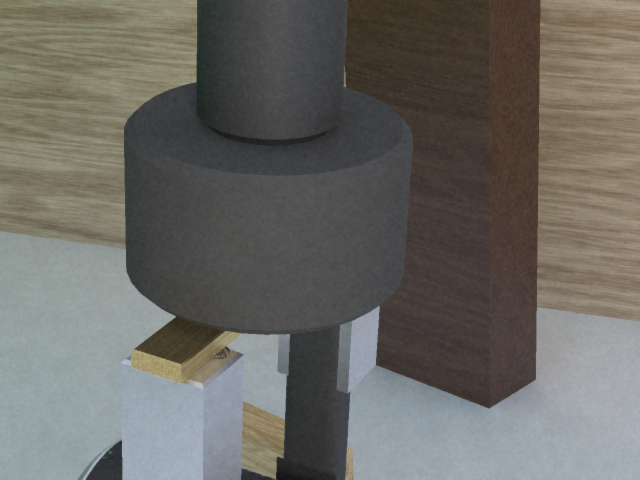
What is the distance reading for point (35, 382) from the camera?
9.081 ft

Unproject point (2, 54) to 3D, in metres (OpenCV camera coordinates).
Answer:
(-0.700, -0.409, 3.290)

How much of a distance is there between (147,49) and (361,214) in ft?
9.129

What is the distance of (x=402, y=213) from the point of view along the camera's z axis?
41.7cm

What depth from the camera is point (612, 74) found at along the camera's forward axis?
8.958ft

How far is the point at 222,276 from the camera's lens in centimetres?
39.7

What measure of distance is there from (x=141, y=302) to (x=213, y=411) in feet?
8.850

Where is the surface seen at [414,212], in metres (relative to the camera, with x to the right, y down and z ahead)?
(0.163, -0.047, 2.574)

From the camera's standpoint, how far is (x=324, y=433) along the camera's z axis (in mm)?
498

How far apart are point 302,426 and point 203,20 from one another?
16.2cm

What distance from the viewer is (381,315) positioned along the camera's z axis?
2713 millimetres

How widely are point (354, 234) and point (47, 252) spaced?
301.4 centimetres

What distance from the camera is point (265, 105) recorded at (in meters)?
0.396

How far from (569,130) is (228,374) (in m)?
2.463

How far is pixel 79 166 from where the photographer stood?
3.316m

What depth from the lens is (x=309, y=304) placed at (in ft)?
1.319

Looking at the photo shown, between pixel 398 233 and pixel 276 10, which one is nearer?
pixel 276 10

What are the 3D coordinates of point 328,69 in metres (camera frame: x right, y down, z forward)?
(0.002, -0.046, 0.400)

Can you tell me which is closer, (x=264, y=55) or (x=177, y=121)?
(x=264, y=55)

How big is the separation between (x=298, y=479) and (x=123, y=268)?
2.767m
